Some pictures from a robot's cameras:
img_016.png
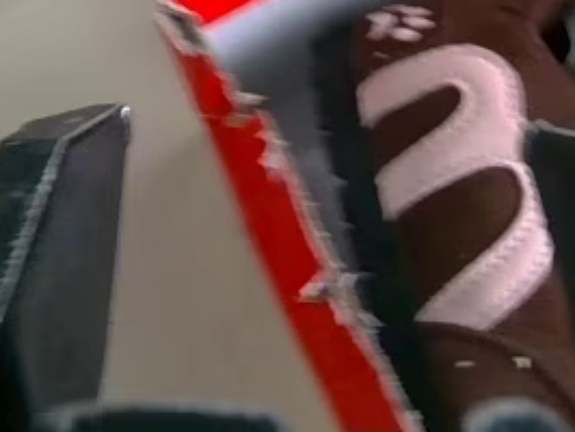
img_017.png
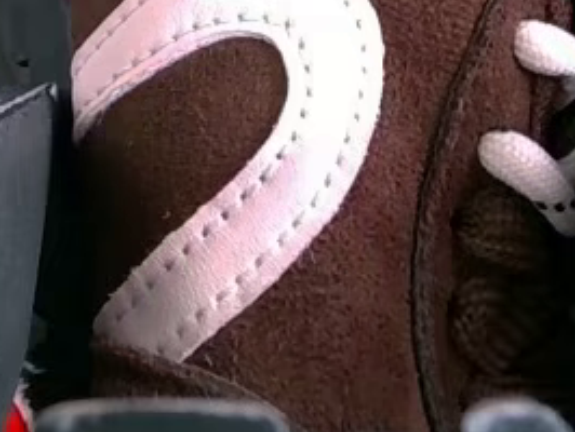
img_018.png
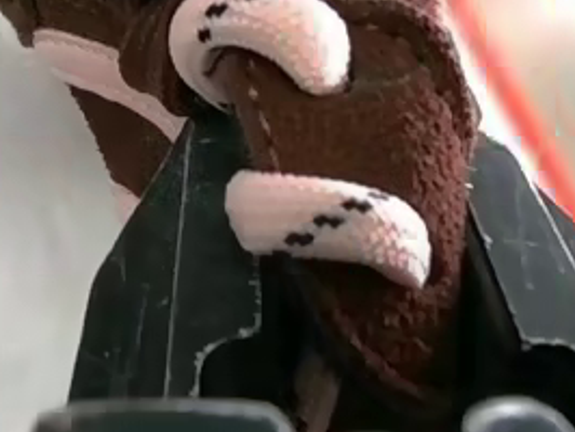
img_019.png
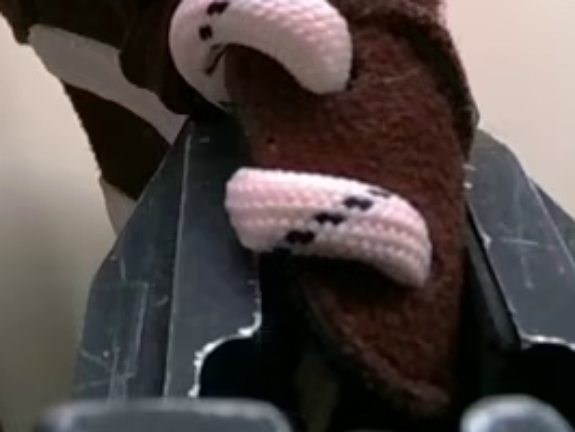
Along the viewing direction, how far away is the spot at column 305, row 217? In camera coordinates, the spot at column 305, row 217 has a depth of 0.063 m.
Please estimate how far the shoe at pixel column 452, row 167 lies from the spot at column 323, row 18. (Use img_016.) A string stretched from the shoe at pixel column 452, row 167 to the spot at column 323, row 18 would measure 0.048 m.
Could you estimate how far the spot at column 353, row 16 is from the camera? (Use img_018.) The camera sees the spot at column 353, row 16 at a depth of 0.073 m.
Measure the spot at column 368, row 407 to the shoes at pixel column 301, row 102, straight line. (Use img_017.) From the spot at column 368, row 407 to the shoes at pixel column 301, row 102 it is 0.032 m.
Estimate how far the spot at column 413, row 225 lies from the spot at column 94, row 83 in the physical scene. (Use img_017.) As the crow flies, the spot at column 94, row 83 to the spot at column 413, row 225 is 0.043 m.
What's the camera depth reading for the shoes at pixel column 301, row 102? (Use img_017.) The z-distance from the camera to the shoes at pixel column 301, row 102 is 0.091 m.
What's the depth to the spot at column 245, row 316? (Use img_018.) The distance from the camera to the spot at column 245, row 316 is 0.063 m.
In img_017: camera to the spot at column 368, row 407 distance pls From the lens, the spot at column 368, row 407 is about 0.087 m away.
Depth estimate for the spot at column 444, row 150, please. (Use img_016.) Measured from the camera, the spot at column 444, row 150 is 0.164 m away.
